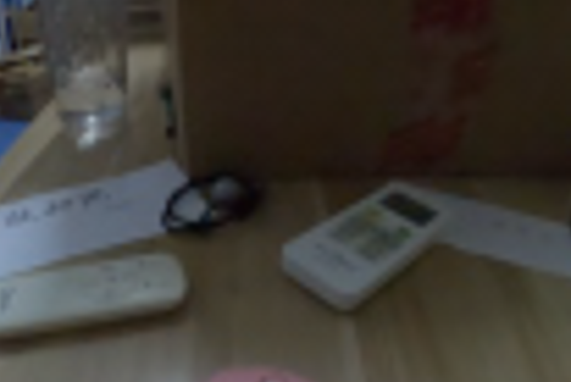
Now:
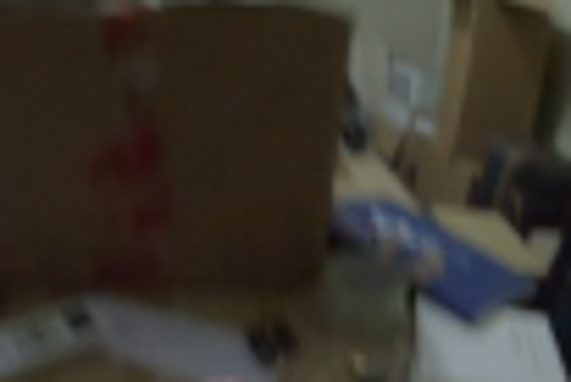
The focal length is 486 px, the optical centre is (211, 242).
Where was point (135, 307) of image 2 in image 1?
[440, 196]
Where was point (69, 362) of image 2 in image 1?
[422, 273]
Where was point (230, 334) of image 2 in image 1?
[559, 227]
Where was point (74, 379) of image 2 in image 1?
[447, 296]
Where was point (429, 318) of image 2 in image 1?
out of view
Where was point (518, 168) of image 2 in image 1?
out of view
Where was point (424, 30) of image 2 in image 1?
out of view
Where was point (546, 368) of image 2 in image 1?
out of view
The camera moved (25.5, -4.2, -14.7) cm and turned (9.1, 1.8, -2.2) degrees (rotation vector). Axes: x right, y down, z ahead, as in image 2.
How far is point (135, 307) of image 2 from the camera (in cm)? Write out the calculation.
Match in image 1: (440, 196)
Lens distortion: too large to triangulate
Estimated depth ≈ 51.5 cm
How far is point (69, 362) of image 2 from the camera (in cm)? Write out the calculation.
Match in image 1: (422, 273)
Lens distortion: too large to triangulate
Estimated depth ≈ 43.0 cm
